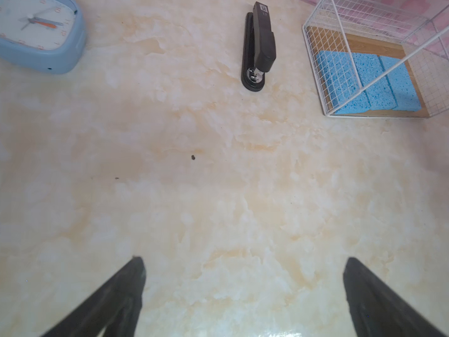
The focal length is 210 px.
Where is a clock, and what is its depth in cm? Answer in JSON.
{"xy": [25, 19], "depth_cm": 23.6}
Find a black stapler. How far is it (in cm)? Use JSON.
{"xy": [259, 40], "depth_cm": 31.7}
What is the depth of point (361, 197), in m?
0.366
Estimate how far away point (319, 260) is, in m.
0.306
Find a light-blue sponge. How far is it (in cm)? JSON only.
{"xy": [400, 83], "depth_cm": 46.0}
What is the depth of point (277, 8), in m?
0.440
